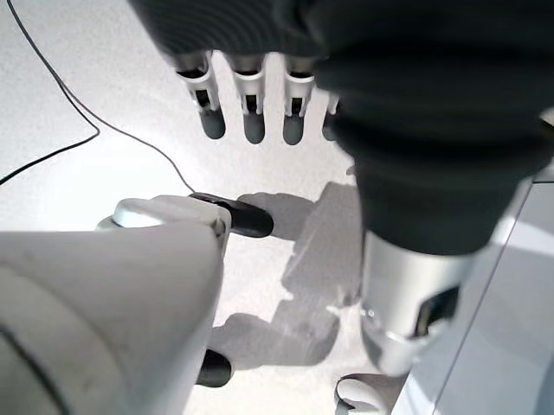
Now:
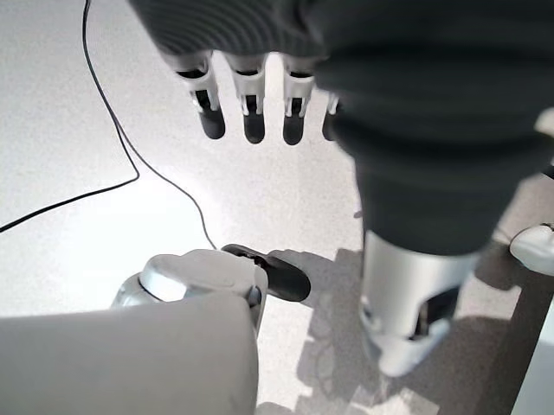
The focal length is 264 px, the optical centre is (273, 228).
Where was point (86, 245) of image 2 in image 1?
[51, 207]
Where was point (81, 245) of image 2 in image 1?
[47, 208]
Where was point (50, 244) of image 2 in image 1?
[16, 209]
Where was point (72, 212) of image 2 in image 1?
[30, 176]
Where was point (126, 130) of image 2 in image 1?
[68, 84]
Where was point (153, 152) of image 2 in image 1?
[101, 106]
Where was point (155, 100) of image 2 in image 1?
[93, 48]
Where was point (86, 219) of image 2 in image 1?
[46, 181]
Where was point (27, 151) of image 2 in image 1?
out of view
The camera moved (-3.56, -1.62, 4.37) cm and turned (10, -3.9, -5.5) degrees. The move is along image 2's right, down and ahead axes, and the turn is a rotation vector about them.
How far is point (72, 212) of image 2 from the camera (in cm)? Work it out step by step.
Match in image 1: (30, 176)
Lens distortion: small
With the camera's turn undone = (30, 176) rotated by (-10, 3.9, 5.5) degrees = (70, 204)
Disparity in y = 204 - 212 = -8 px, too small to triangulate
Estimated depth ~ 48.1 cm
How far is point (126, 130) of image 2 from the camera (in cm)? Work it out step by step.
Match in image 1: (68, 84)
Lens distortion: small
With the camera's turn undone = (68, 84) rotated by (-10, 3.9, 5.5) degrees = (120, 128)
Disparity in x = 120 - 126 = -6 px, too small to triangulate
Estimated depth ~ 52.2 cm
